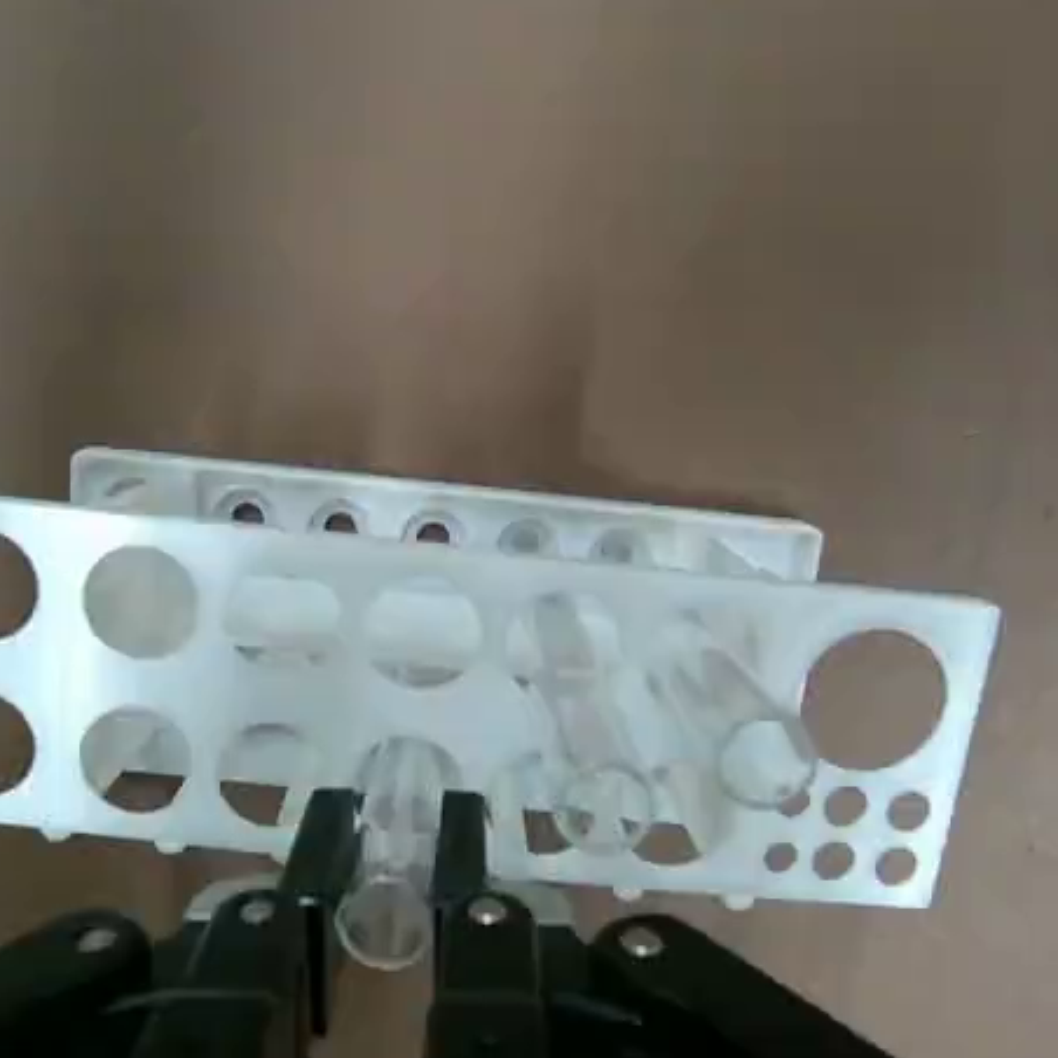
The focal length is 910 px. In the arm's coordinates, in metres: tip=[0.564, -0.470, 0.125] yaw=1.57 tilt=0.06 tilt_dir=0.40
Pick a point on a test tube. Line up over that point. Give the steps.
Test tube: at (389, 871)
Where the gripper would land: (400, 840)
Offset right in the image: about 0.000 m
Offset up in the image: about 0.007 m, ignoring height (the point only appears below the landing spot because of the viewpoint)
Image right, in the arm's axes = (cos(yaw), sin(yaw)) = (cos(1.57), sin(1.57)) = (0.001, 1.000)
Image up, in the arm's axes = (-sin(yaw), cos(yaw)) = (-1.000, 0.001)
Move = offset right * image right + offset up * image up = 0.000 * (0.001, 1.000) + 0.007 * (-1.000, 0.001) = (-0.007, 0.000) m
Goal = tip + move = (0.564, -0.470) + (-0.007, 0.000) = (0.557, -0.470) m
Distance to move = sqrt((-0.007)^2 + 0.000^2) = 0.007 m
Lined up to begin with (within 0.02 m)? 0.007 < 0.02, so yes
